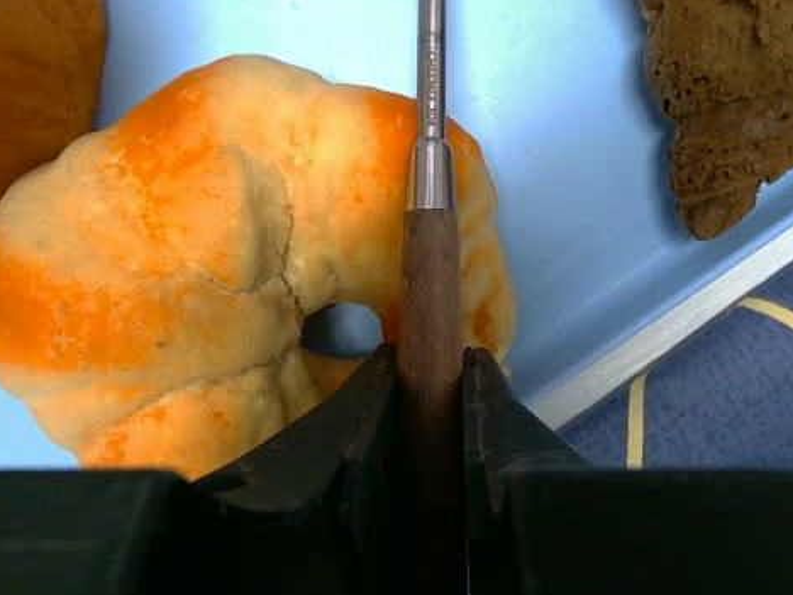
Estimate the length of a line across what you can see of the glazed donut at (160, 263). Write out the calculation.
Actual span ≈ 9.3 cm
Edge pixels: (14, 394), (416, 126)
Span in the image = √((416 − 14)² + (394 − 126)²) = 483 px
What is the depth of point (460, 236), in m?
0.133
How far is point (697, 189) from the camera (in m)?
0.150
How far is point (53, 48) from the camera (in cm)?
13.5
